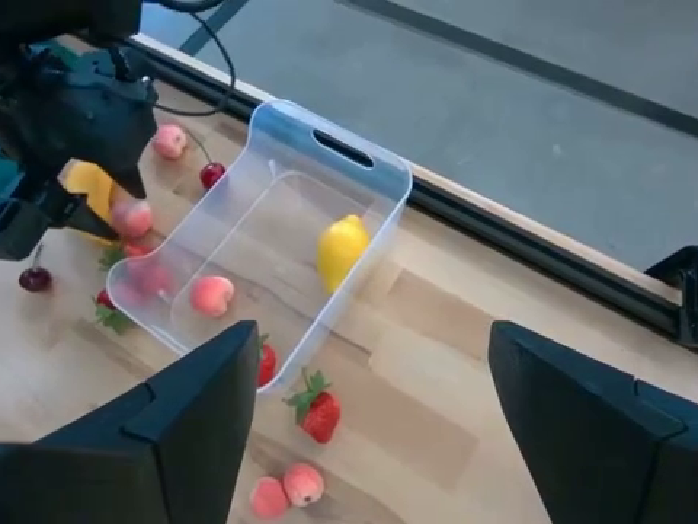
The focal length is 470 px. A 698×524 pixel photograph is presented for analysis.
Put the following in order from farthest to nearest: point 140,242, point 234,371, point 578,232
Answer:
1. point 578,232
2. point 140,242
3. point 234,371

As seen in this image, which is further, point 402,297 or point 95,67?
point 402,297

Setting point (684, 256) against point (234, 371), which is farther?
point (684, 256)

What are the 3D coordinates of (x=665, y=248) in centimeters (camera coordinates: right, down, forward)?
(82.1, -3.6, 122.6)

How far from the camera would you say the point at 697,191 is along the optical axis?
1.296 m

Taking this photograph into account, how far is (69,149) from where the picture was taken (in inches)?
11.72

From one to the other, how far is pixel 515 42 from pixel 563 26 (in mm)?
182

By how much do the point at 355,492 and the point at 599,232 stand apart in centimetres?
115.5

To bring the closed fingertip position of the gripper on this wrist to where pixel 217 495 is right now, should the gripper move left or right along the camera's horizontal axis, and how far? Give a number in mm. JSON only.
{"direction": "left", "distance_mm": 32}

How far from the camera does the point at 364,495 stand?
325 mm

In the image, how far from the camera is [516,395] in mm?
94

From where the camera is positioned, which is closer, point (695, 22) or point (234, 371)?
point (234, 371)

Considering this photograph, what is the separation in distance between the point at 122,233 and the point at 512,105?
131.9 centimetres

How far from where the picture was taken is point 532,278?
385 millimetres

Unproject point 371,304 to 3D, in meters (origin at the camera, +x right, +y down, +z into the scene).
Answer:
(0.018, 0.034, 0.381)

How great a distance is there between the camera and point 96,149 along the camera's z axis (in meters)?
0.300

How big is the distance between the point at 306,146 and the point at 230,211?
86 millimetres

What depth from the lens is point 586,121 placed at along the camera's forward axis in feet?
4.595

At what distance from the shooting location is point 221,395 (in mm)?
78

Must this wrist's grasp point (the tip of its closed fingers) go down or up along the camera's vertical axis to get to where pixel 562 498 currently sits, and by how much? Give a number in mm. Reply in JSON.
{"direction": "down", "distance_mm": 22}

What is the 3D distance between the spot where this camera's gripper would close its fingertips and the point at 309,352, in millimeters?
240

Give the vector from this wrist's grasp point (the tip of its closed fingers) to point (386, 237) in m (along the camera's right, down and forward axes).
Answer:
(0.019, -0.037, 0.255)

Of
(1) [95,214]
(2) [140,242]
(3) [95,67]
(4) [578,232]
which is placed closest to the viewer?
(3) [95,67]

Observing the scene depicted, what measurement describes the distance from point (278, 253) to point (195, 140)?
14.9cm

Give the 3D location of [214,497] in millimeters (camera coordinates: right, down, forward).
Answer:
(-22, 39, 77)

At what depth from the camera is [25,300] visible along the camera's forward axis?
392 mm

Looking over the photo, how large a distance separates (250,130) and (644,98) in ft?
4.914
